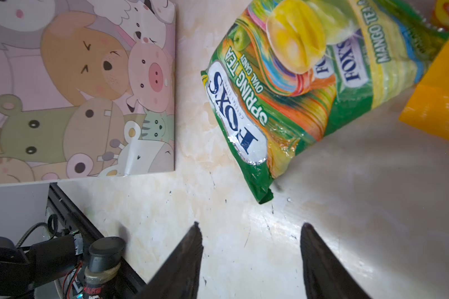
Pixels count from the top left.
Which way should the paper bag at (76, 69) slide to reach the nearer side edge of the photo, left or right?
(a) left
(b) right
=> (a)
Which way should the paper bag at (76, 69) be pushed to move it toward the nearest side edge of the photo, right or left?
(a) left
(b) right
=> (a)
